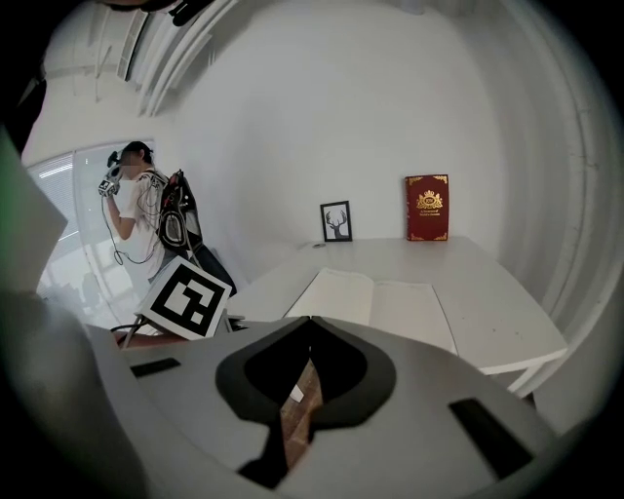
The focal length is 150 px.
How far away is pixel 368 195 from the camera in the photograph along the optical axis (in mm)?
638

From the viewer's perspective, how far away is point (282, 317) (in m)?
0.305

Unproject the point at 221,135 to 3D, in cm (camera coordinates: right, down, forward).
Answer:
(-72.0, -88.3, 89.7)

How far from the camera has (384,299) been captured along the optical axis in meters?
0.289

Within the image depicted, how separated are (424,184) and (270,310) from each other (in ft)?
2.284

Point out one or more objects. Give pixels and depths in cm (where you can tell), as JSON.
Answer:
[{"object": "person", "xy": [136, 211]}, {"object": "notebook", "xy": [375, 302], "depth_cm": 28.7}]

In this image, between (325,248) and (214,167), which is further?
(214,167)

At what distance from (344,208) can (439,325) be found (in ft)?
2.018

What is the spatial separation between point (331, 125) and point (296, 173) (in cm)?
30.7

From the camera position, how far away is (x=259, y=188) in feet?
2.948

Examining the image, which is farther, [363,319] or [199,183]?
[199,183]

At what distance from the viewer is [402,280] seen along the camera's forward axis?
0.341 m

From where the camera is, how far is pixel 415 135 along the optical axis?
0.453 metres

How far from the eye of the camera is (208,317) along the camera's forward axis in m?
0.106

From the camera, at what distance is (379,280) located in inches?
14.35

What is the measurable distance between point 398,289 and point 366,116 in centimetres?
71.0

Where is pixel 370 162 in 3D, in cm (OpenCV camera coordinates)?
(25.7, -38.0, 58.3)

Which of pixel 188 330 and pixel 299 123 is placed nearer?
pixel 188 330
